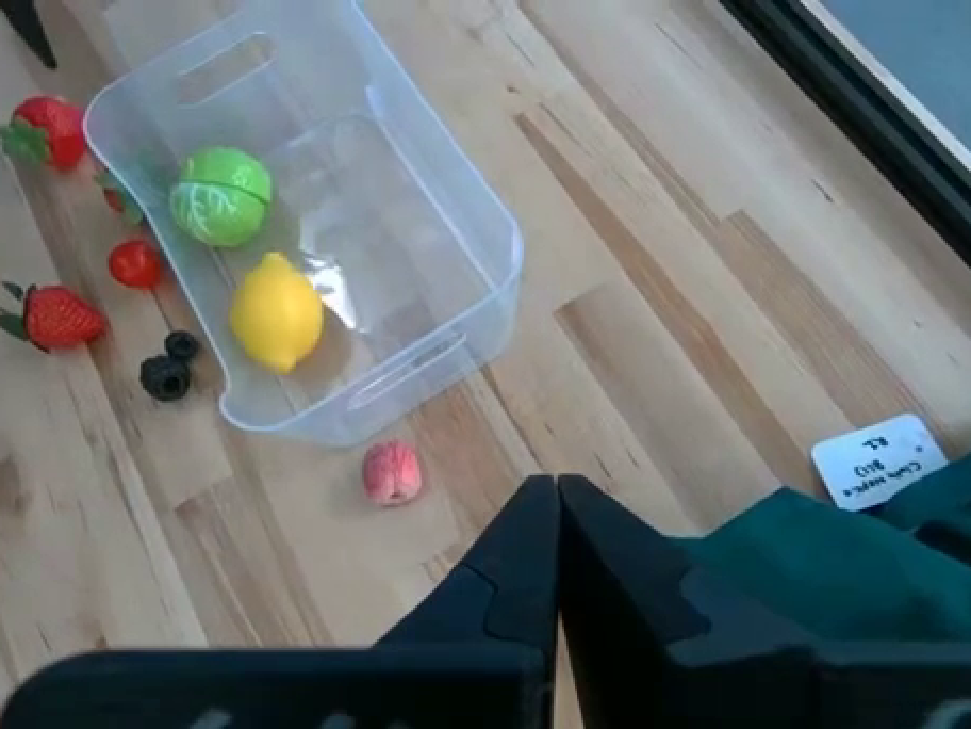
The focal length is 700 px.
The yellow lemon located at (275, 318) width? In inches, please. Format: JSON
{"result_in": 1.8}

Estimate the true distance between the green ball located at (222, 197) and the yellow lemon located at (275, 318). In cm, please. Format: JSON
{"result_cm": 8.0}

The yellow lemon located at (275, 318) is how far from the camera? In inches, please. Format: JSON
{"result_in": 13.3}

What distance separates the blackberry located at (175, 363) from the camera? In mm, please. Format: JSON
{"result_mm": 363}

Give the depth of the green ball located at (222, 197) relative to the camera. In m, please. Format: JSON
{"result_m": 0.364}

